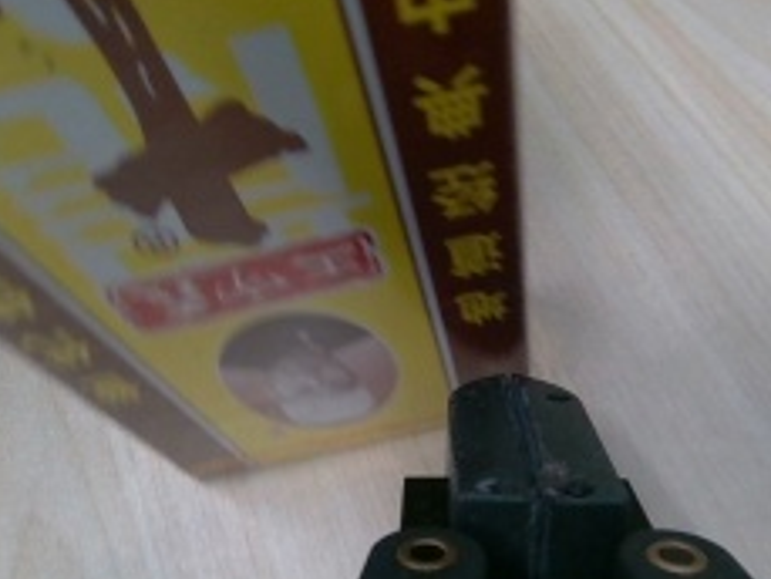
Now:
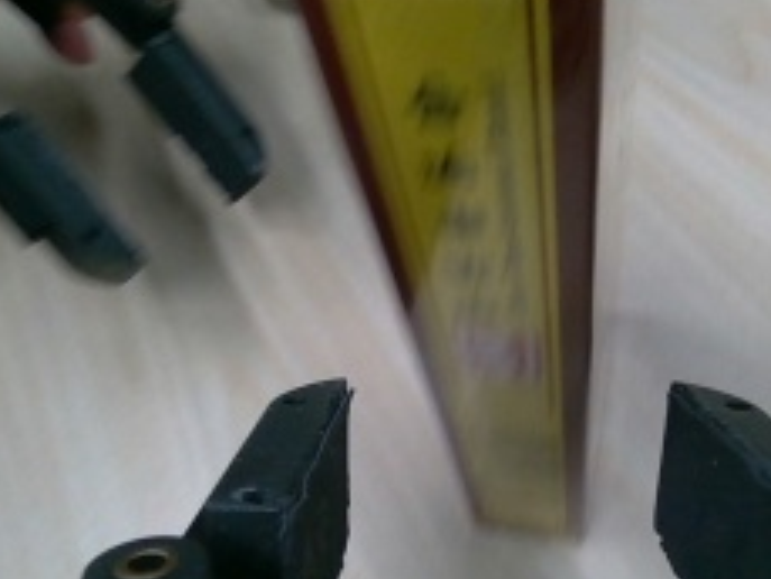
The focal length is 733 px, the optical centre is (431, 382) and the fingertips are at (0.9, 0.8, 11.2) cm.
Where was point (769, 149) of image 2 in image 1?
[746, 80]
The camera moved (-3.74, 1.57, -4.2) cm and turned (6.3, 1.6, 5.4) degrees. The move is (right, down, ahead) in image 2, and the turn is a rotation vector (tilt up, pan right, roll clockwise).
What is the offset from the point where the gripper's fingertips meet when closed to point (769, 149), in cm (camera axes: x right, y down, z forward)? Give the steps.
Same point in image 1: (746, 80)
Lens distortion: small
With the camera's turn undone = (746, 80) rotated by (-6.3, -1.6, -5.4) degrees = (686, 148)
Shift in x = 686 - 769 = -83 px
Pixels from centre = 686 - 431 = 255 px
Depth = (focal length × move right - pixels from centre × move ahead) / shift = (733 × (-3.74) - 255 × (-4.2)) / (-83) = (-2741.42 - (-1071)) / (-83) = -1670.42 / (-83) = 20.1 cm
Right of the camera = (x - centre x) × depth / focal length = (769 - 431) × 20.1 / 733 = 9.3 cm
Down from the camera = (y - centre y) × depth / focal length = (149 - 382) × 20.1 / 733 = -6.4 cm
From the fingertips = (right, down, depth) - fingertips = (9.3, -6.4, 20.1) - (0.9, 0.8, 11.2) = (8.4, -7.2, 8.9) cm
Is that point where the fingertips would close? no
